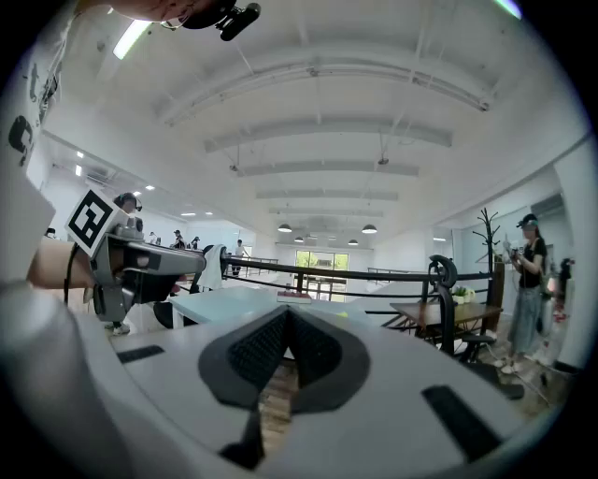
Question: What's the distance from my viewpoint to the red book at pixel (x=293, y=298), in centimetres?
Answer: Approximately 104.9 centimetres.

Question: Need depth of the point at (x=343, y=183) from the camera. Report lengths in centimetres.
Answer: Its depth is about 450.1 centimetres.

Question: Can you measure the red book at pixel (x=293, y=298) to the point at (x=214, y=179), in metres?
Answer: Close to 4.752 metres.

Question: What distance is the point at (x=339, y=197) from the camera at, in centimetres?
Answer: The camera is 497.0 centimetres from the point at (x=339, y=197).

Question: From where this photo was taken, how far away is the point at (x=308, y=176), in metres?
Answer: Maybe 4.273 metres.

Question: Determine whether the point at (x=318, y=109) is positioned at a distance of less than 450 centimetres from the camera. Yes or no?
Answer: yes

